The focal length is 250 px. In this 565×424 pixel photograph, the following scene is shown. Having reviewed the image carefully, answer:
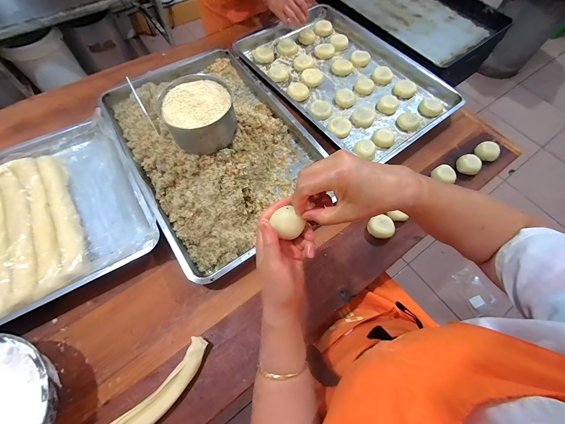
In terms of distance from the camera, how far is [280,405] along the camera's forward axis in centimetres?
31.0

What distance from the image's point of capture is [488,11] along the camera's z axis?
2.988ft

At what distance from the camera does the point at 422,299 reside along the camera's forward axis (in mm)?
1144

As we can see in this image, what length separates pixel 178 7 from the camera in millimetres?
1846

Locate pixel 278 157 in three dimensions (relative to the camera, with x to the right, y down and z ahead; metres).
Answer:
(-0.011, -0.138, 0.634)

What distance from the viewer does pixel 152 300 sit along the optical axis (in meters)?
0.500

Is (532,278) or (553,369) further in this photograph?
(532,278)

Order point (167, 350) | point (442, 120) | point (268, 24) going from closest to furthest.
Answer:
point (167, 350) → point (442, 120) → point (268, 24)

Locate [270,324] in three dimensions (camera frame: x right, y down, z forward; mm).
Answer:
(-15, 138, 311)

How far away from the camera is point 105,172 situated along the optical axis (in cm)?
57.6

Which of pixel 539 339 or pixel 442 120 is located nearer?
pixel 539 339

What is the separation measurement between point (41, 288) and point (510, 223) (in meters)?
0.746

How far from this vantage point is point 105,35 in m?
1.581

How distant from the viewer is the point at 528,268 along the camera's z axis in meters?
0.272

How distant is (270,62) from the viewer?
0.803 meters

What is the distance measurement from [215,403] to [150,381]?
0.398ft

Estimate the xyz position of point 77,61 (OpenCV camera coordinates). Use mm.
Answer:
(-1184, -871, 1459)

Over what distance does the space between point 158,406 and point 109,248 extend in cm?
29.9

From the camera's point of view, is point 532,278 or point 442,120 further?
point 442,120

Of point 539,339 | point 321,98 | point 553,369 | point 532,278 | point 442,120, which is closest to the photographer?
point 553,369

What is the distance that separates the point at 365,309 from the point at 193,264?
37.5 centimetres

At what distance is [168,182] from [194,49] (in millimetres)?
564

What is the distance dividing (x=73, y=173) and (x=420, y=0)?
4.279ft
